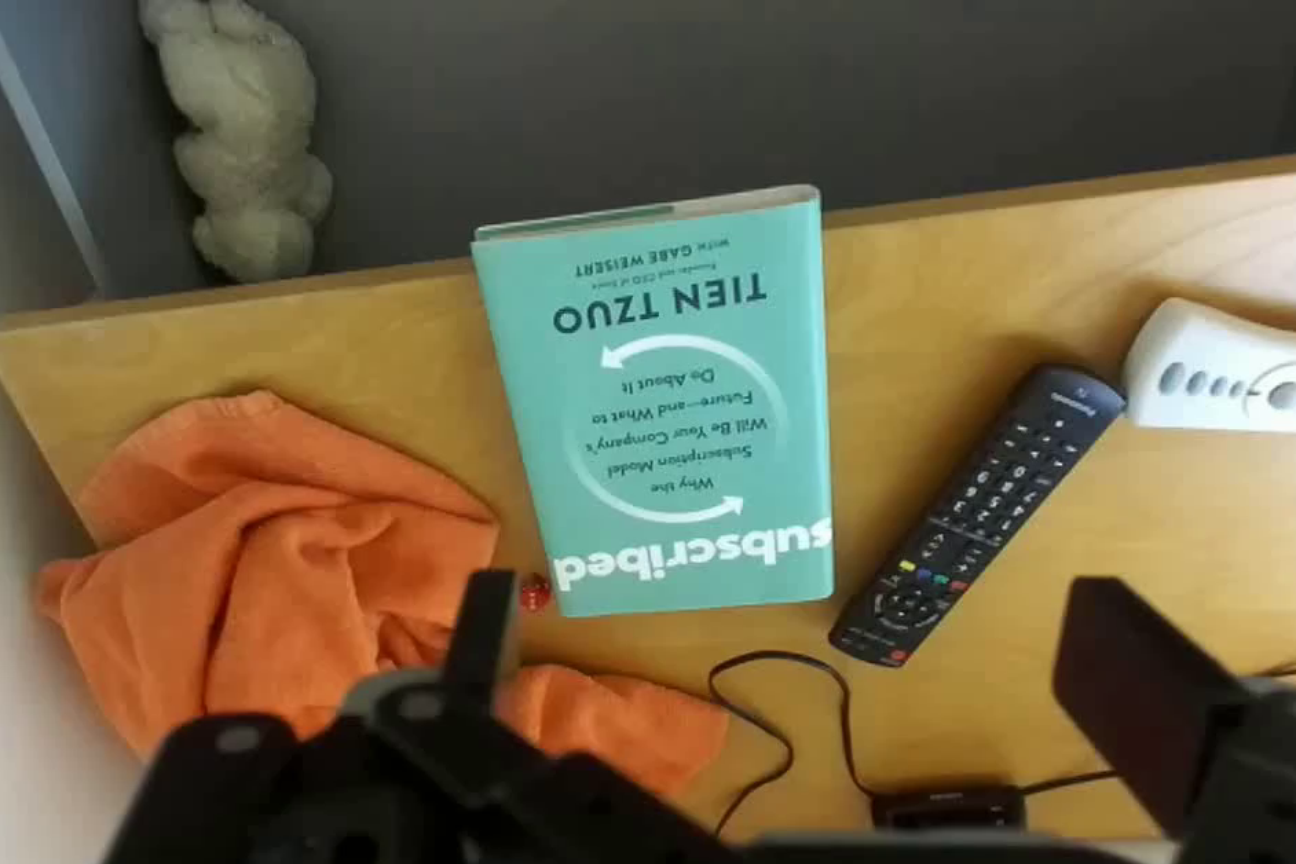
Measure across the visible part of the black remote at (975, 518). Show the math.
True span ~ 4.6 cm
Endpoints: (943, 490), (1006, 545)
Apparent span = sqrt((1006 - 943)**2 + (545 - 490)**2) = 84 px
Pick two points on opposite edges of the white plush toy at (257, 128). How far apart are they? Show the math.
True span ~ 9.6 cm
Endpoints: (172, 149), (315, 115)
Apparent span = sqrt((315 - 172)**2 + (149 - 115)**2) = 147 px
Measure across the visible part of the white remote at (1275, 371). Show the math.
True span ~ 5.1 cm
Endpoints: (1272, 434), (1277, 330)
Apparent span = sqrt((1277 - 1272)**2 + (434 - 330)**2) = 104 px
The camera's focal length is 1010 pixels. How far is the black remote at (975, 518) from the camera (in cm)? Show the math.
Depth = focal length * true span / apparent span = 1010 * 4.6 / 84 = 55.3 cm
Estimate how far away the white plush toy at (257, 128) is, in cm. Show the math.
Depth = focal length * true span / apparent span = 1010 * 9.6 / 147 = 66.0 cm
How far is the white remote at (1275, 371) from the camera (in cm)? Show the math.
Depth = focal length * true span / apparent span = 1010 * 5.1 / 104 = 49.5 cm
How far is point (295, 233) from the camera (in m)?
0.683
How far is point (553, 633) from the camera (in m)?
0.643
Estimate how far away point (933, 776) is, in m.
0.696
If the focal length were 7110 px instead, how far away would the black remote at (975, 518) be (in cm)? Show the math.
Depth = focal length * true span / apparent span = 7110 * 4.6 / 84 = 389.4 cm
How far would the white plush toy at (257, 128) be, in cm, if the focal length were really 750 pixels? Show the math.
Depth = focal length * true span / apparent span = 750 * 9.6 / 147 = 49.0 cm
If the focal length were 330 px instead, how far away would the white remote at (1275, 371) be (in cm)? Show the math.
Depth = focal length * true span / apparent span = 330 * 5.1 / 104 = 16.2 cm
